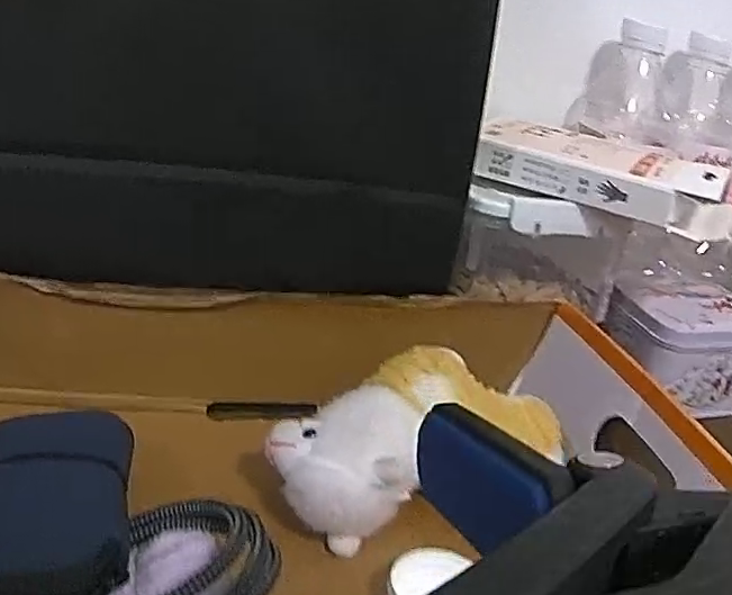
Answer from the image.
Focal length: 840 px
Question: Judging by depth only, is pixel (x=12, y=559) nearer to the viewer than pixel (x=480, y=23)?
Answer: Yes

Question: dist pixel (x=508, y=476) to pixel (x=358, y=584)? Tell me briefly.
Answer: Close to 9.3 inches.

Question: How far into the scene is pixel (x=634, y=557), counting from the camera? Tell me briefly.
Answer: Looks like 3.7 inches.

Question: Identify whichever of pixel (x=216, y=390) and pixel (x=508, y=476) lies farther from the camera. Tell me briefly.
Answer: Looks like pixel (x=216, y=390).

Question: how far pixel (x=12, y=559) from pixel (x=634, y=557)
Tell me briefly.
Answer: approx 7.8 inches

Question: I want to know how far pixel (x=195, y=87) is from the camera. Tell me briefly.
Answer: Somewhere near 14.6 inches.

